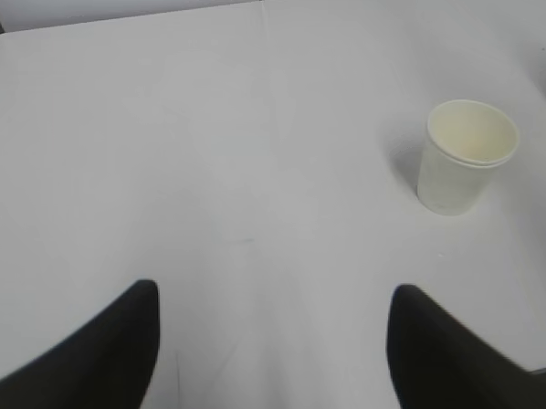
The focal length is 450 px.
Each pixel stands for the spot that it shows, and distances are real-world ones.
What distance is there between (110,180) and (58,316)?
0.478ft

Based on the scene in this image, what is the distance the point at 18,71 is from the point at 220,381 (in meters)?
0.493

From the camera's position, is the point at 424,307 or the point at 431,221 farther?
the point at 431,221

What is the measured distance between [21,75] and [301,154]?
393 millimetres

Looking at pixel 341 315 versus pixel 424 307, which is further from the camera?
pixel 341 315

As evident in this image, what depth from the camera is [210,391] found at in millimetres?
330

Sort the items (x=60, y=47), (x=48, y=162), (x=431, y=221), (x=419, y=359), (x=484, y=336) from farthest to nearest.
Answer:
(x=60, y=47)
(x=48, y=162)
(x=431, y=221)
(x=484, y=336)
(x=419, y=359)

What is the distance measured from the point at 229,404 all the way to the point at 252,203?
7.05 inches

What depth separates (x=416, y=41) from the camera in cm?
58.3

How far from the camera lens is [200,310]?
0.368 meters

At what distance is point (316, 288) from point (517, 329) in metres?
0.152

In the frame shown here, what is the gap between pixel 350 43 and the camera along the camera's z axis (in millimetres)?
588

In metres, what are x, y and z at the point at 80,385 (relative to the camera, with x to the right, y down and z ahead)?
(-0.032, 0.030, 0.076)

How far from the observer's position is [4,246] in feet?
1.363

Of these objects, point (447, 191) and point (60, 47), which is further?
point (60, 47)

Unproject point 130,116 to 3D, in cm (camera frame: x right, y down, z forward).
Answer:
(-16.7, -10.3, 52.0)

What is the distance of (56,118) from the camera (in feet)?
1.721

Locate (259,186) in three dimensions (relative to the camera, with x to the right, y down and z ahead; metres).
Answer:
(-0.013, -0.018, 0.445)

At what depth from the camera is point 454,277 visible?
1.227 ft

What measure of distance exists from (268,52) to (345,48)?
0.329 ft

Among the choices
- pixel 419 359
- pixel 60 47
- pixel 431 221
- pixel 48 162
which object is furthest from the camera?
pixel 60 47

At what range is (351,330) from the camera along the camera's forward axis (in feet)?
1.152

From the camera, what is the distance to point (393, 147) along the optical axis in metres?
0.468
